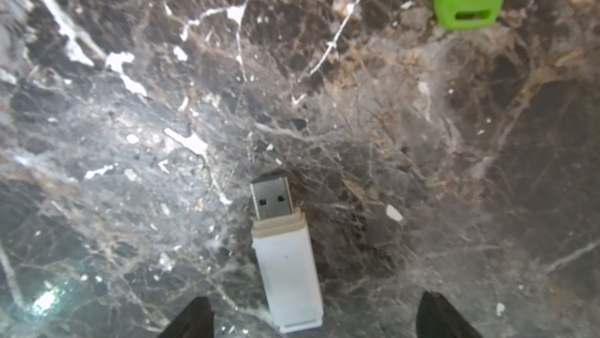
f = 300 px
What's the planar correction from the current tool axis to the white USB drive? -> left 1.1 centimeters, up 0.8 centimeters
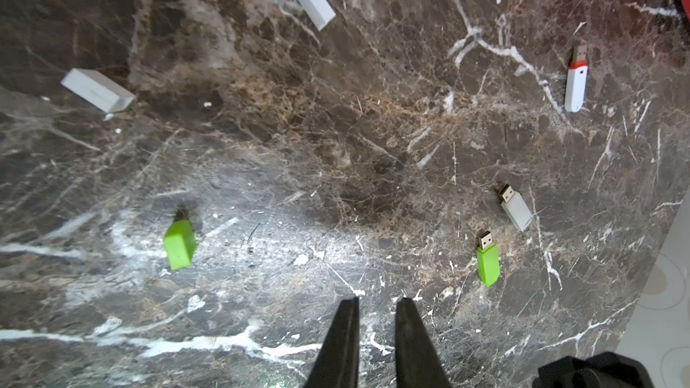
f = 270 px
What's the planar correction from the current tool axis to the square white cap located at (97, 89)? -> left 11.0 centimeters, up 6.5 centimeters
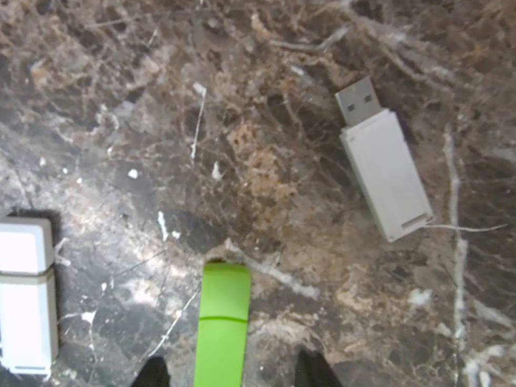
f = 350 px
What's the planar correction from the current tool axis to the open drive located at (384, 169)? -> right 5.0 centimeters, up 3.5 centimeters
